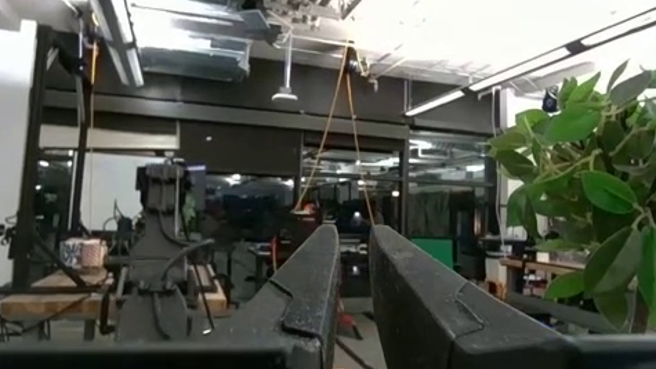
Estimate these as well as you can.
The surface at (558, 0) sits 12 ft from the camera.
The surface at (370, 192) sits 18 ft from the camera.
The surface at (464, 207) sits 18 ft from the camera.
The surface at (456, 35) sits 15 ft from the camera.
The surface at (602, 177) sits 1 ft from the camera.
The surface at (535, 40) sits 14 ft from the camera.
The distance separating the surface at (370, 192) and the surface at (464, 207) is roughly 4 ft.
